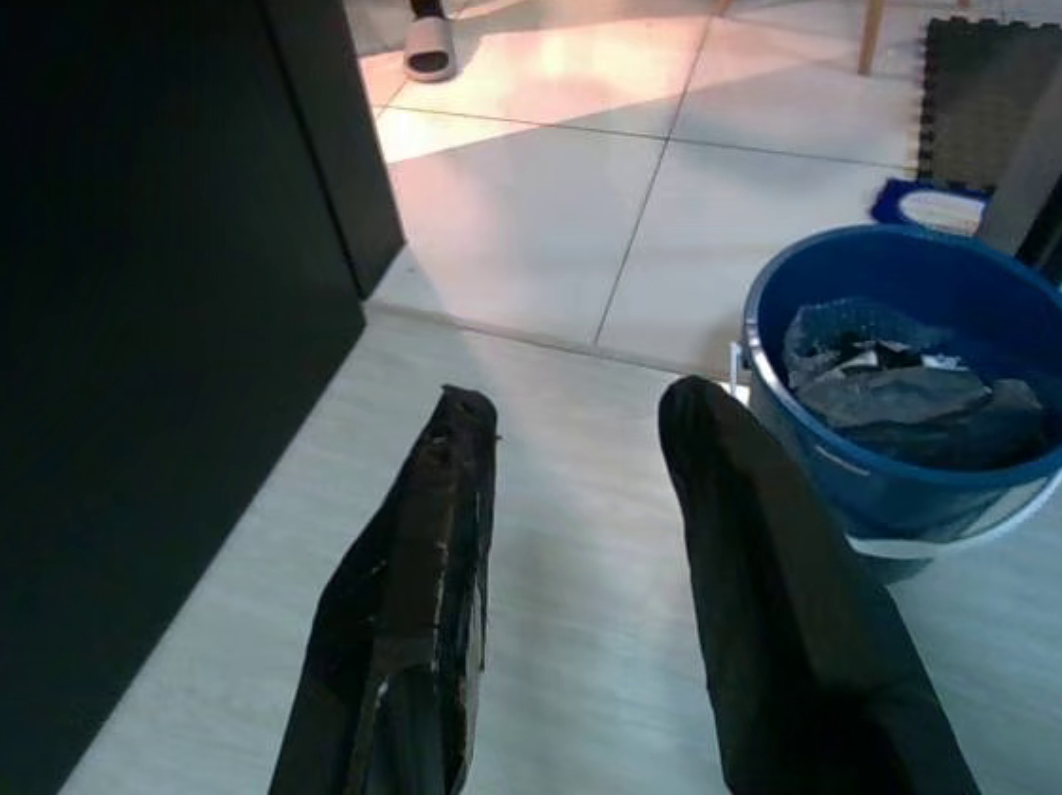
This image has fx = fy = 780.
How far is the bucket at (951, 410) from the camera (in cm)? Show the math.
Real size ≈ 31.0 cm
Edges: (821, 235), (1030, 516)
Size in the image = sqrt((1030 - 821)^2 + (516 - 235)^2) = 350 px
Distance = focal length * real size / size in the image = 780 * 31.0 / 350 = 69.1 cm
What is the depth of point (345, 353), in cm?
105.4
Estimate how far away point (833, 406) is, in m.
0.691
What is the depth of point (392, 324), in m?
1.091
